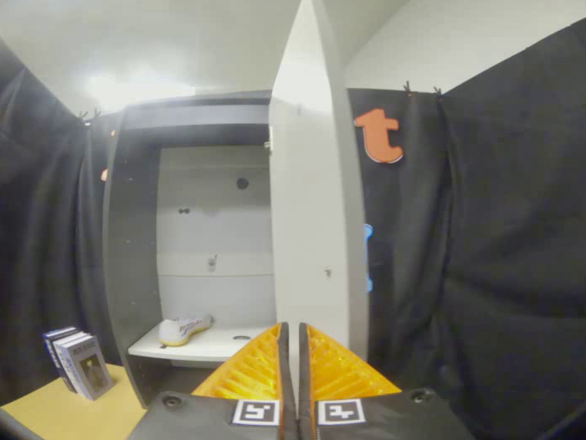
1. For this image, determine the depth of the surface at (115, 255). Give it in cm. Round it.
Roughly 47 centimetres.
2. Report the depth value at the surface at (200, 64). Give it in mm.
Roughly 1875 millimetres.
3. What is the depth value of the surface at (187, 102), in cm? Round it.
Roughly 52 centimetres.
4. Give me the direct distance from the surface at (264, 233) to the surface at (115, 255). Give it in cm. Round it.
Roughly 43 centimetres.
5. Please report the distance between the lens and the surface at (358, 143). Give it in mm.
Roughly 1020 millimetres.
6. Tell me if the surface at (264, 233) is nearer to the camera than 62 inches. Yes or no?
Yes.
